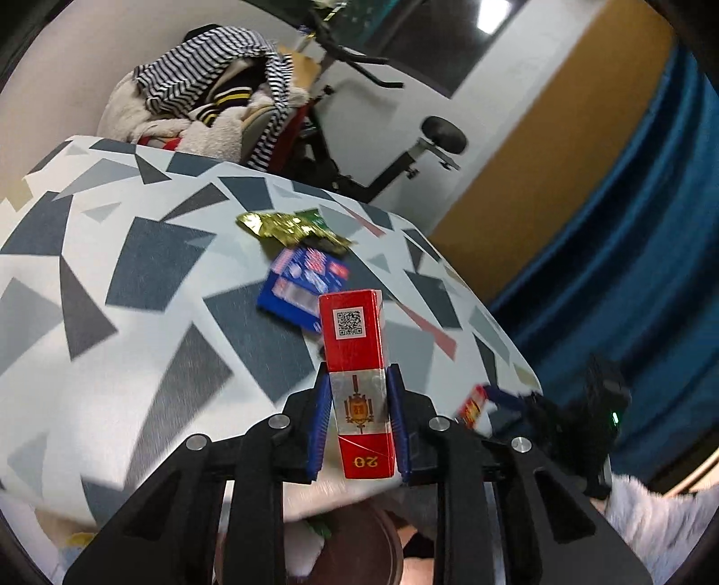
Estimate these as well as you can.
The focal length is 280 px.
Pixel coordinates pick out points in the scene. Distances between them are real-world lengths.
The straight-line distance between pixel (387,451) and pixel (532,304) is 792 millimeters.
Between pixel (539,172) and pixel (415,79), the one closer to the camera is pixel (539,172).
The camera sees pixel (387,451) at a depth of 107 millimeters.
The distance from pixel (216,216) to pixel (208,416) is 281 millimeters.
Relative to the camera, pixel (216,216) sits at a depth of 344 millimeters.
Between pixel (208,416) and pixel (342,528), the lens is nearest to pixel (208,416).
